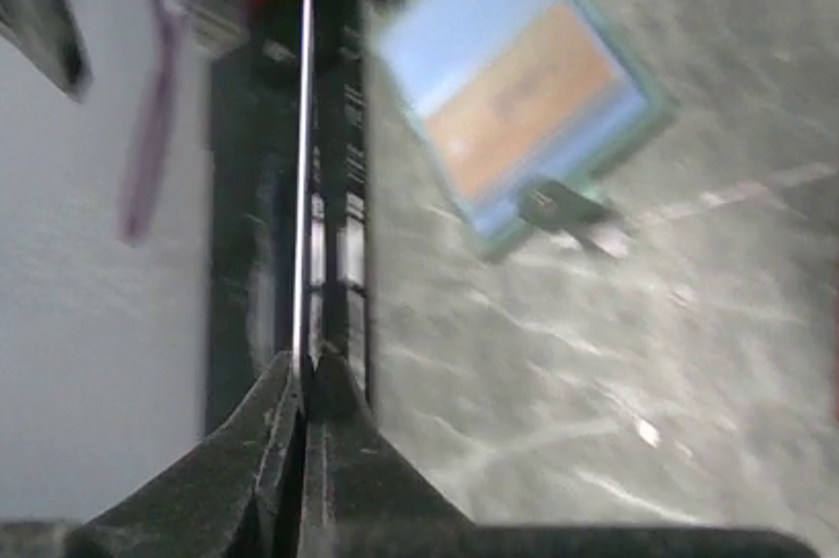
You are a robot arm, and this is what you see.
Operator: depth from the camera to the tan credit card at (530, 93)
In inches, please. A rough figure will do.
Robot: 16
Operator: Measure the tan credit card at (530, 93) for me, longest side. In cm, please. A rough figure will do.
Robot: 9
